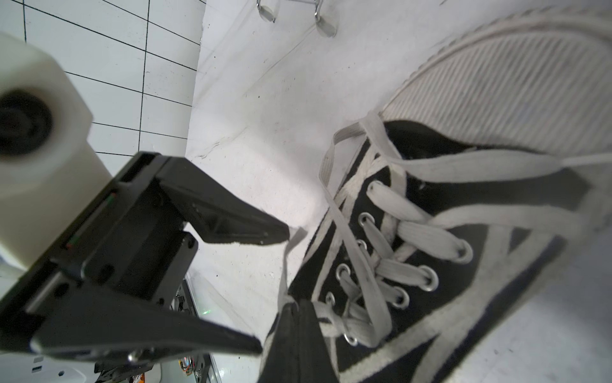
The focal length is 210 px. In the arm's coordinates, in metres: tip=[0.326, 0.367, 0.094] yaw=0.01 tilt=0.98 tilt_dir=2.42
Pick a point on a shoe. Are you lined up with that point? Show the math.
Shoe: at (470, 200)
Where the gripper would land, going straight down: (325, 304)
Offset right in the picture ≈ 0.059 m
Offset up in the picture ≈ 0.045 m
Picture right, in the arm's axes = (cos(yaw), sin(yaw)) = (cos(0.01), sin(0.01)) = (1.000, 0.010)
Picture up, in the arm's axes = (-sin(yaw), cos(yaw)) = (-0.010, 1.000)
Move = offset right × picture right + offset up × picture up = 0.059 × (1.000, 0.010) + 0.045 × (-0.010, 1.000) = (0.059, 0.046) m
Target = tip + move = (0.326, 0.367) + (0.059, 0.046) = (0.385, 0.413) m
Distance to move = √(0.059² + 0.046²) = 0.075 m
Lined up (within 0.02 m)? 0.075 ≥ 0.02, so no
